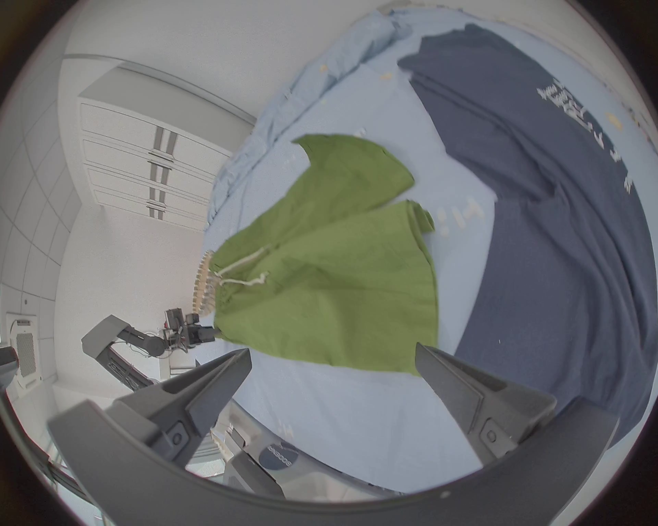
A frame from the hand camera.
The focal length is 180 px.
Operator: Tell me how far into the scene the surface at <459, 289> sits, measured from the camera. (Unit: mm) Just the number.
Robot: 146
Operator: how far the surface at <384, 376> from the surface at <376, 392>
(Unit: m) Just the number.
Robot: 0.024
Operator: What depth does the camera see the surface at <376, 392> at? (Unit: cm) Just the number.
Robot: 17.6
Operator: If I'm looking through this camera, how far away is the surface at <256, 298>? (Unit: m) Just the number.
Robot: 0.332
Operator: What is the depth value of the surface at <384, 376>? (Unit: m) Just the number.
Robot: 0.175
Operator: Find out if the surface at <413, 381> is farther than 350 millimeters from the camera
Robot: no
